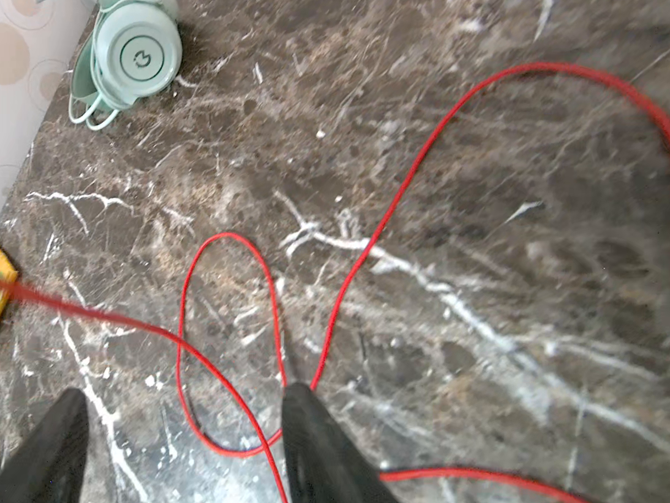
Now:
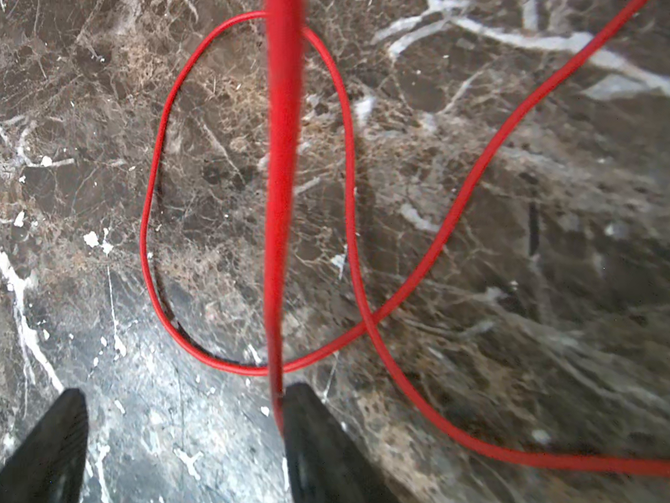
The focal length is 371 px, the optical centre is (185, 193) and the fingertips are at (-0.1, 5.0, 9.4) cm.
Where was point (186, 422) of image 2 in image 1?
[215, 496]
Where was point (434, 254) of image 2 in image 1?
[322, 366]
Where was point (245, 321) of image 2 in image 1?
[238, 422]
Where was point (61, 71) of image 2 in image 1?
[124, 272]
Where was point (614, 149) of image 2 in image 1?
[388, 298]
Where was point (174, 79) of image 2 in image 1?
[186, 273]
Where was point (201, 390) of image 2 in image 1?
[221, 472]
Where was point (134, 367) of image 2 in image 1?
[181, 465]
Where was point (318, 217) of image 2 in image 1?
[267, 351]
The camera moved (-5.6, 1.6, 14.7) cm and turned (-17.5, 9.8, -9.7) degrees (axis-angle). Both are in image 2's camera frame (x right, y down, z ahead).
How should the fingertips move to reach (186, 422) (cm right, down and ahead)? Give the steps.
Same point in image 1: (215, 496)
Lens distortion: small, but non-square pixels can throw off triangulation
Estimated depth ≈ 16.4 cm
Right of the camera ≈ 0.1 cm
Down from the camera ≈ 9.5 cm
Offset = (right, down, depth) − fingertips = (0.1, 9.5, 16.4) − (-0.1, 5.0, 9.4) = (0.2, 4.5, 7.0) cm
Between the fingers? no
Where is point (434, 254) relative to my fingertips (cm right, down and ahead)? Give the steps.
Same point in image 1: (322, 366)
Lens distortion: small
Without the rotation = (322, 366) rotated by (17.5, -9.8, 9.7) degrees = (227, 251)
Shift in x = 227 − 434 = -207 px
Pixels from centre = 227 − 185 = 42 px
Depth = (focal length × move right − pixels from centre × move ahead) / shift = (371 × (-5.6) − 42 × 14.7) / (-207) = (-2077.6 − 617.4) / (-207) = -2695 / (-207) = 13.0 cm
Right of the camera ≈ 8.8 cm
Down from the camera ≈ 2.0 cm
Offset = (right, down, depth) − fingertips = (8.8, 2.0, 13.0) − (-0.1, 5.0, 9.4) = (8.9, -3.0, 3.6) cm
Between the fingers? no
